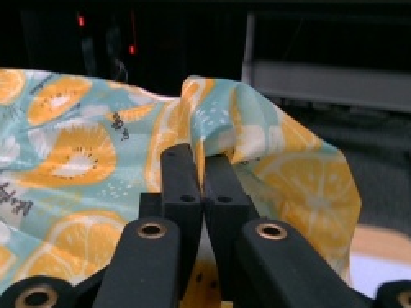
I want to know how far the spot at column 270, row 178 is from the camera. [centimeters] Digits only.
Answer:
12.7
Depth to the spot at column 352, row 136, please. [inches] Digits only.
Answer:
70.0
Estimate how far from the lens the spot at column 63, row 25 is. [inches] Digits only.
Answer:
53.8
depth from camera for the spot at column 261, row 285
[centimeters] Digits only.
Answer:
6.4
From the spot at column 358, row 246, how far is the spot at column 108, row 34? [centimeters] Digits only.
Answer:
170.5
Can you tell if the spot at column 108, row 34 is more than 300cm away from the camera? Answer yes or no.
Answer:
no
